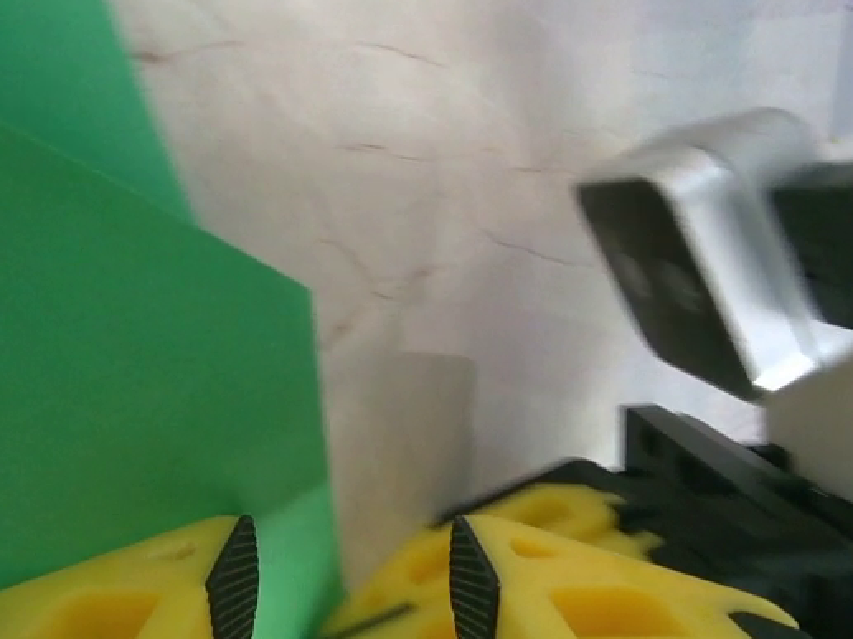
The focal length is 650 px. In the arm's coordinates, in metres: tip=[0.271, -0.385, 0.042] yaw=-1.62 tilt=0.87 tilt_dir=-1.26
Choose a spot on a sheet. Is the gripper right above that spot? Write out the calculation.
Sheet: at (43, 370)
Spot straight below the gripper: (259, 505)
Gap right in the image ~ -0.033 m
Gap up in the image ~ 0.030 m
Image right, in the arm's axes = (cos(yaw), sin(yaw)) = (cos(-1.62), sin(-1.62)) = (-0.049, -0.999)
Image up, in the arm's axes = (-sin(yaw), cos(yaw)) = (0.999, -0.049)
Move = gap right * image right + gap up * image up = -0.033 * (-0.049, -0.999) + 0.030 * (0.999, -0.049) = (0.032, 0.031) m
Target = tip + move = (0.271, -0.385) + (0.032, 0.031) = (0.303, -0.354) m
Length of the move = sqrt(0.032**2 + 0.031**2) = 0.045 m
Lined up (within 0.02 m)? 0.045 >= 0.02, so no
